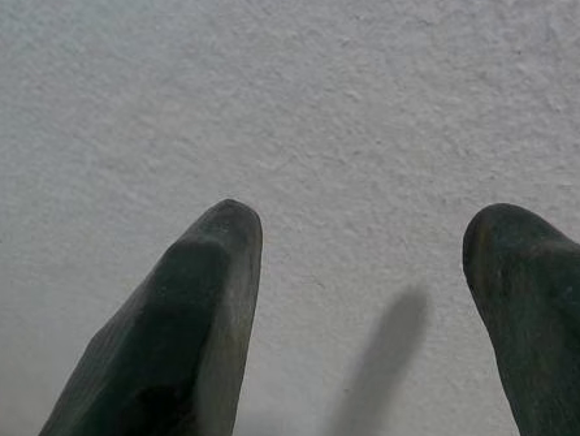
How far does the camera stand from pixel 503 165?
0.10 m

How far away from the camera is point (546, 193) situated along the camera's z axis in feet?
0.34

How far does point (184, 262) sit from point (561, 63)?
0.07m

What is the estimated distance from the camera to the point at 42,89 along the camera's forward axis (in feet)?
0.52

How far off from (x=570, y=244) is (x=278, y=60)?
71 millimetres

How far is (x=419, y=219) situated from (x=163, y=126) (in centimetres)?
7.4

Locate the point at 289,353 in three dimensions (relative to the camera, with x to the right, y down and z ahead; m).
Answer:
(0.000, 0.048, 0.189)

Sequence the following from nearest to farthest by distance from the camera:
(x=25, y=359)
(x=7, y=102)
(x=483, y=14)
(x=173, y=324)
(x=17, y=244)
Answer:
(x=173, y=324), (x=483, y=14), (x=7, y=102), (x=17, y=244), (x=25, y=359)

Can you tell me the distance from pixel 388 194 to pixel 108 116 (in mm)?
84

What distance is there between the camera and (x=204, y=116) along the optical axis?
5.35 inches

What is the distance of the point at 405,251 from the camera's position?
0.13m

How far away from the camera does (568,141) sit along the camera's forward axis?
0.10m

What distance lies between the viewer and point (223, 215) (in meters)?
0.11

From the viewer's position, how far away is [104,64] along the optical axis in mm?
140

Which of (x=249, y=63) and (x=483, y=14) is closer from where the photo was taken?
(x=483, y=14)

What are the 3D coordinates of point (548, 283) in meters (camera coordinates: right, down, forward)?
(0.039, 0.010, 0.077)

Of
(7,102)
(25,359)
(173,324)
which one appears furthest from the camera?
(25,359)

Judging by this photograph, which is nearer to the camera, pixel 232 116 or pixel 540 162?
pixel 540 162

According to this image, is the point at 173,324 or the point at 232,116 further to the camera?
the point at 232,116

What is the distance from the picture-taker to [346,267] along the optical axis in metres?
0.15

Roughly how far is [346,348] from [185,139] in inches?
3.33

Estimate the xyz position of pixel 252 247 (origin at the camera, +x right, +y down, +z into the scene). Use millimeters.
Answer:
(-7, 6, 110)

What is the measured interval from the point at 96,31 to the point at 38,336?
20.2cm
